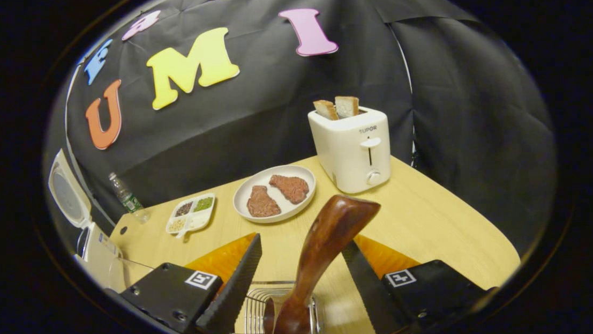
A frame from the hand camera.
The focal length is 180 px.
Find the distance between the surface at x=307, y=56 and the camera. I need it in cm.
About 51.3 cm from the camera.
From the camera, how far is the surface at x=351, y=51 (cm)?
The surface at x=351, y=51 sits about 53.4 cm away.
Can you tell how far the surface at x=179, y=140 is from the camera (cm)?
Depth: 51.1 cm.
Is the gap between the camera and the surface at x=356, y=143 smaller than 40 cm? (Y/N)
Y.
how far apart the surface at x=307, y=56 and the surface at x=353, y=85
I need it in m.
Roughly 0.227 m.
